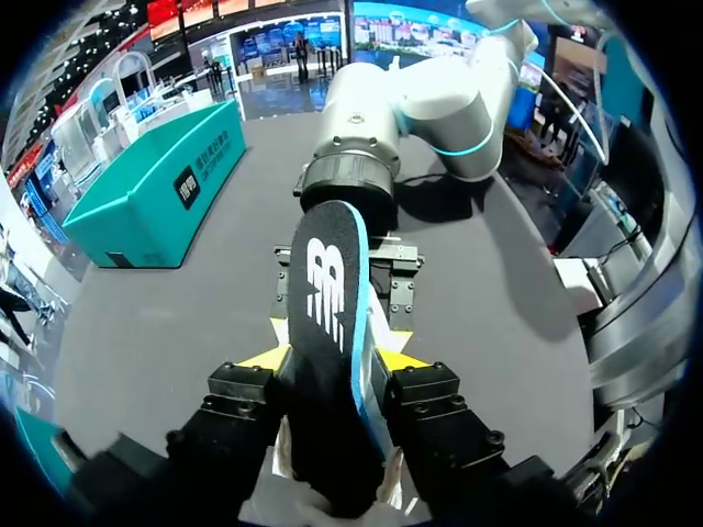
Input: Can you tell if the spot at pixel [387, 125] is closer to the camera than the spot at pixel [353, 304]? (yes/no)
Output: No
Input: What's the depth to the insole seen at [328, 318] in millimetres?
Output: 107mm
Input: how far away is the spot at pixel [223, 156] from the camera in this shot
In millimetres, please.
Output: 396mm
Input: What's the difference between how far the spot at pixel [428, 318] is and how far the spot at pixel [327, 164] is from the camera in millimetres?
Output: 96mm
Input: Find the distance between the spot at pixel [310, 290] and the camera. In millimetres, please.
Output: 119mm
